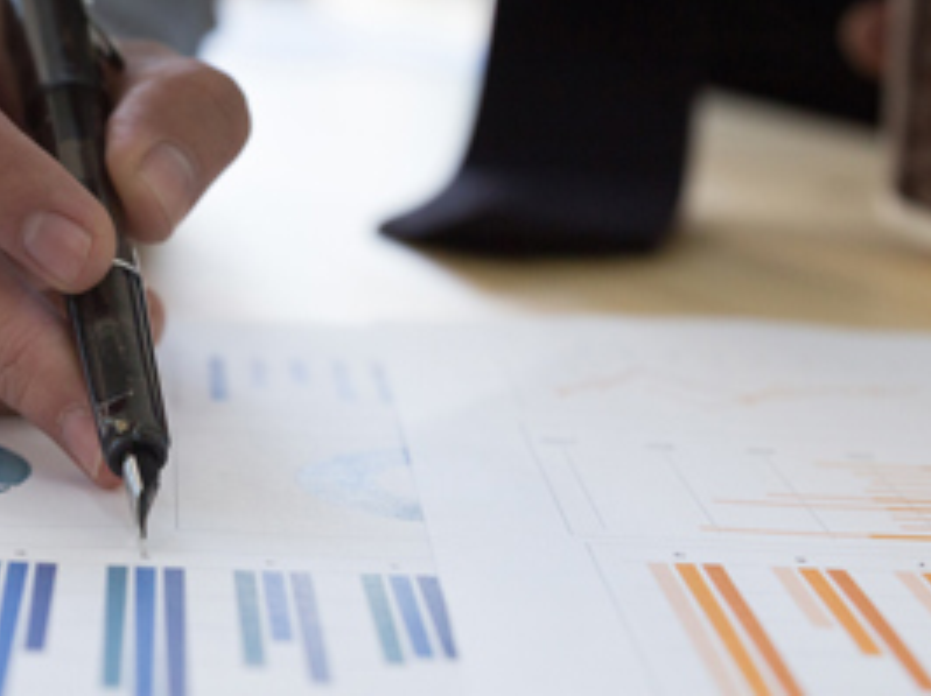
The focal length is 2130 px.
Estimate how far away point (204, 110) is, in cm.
44.5
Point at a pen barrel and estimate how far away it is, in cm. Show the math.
Location: (110, 299)
Opposite edges: (71, 85), (148, 470)
Size in the image = √((148 − 71)² + (470 − 85)²) = 393 px
Physical size ≈ 7.5 cm
Depth = focal length × physical size ÷ size in the image = 2130 × 7.5 ÷ 393 = 40.6 cm
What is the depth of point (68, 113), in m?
0.438
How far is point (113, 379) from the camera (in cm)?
39.9
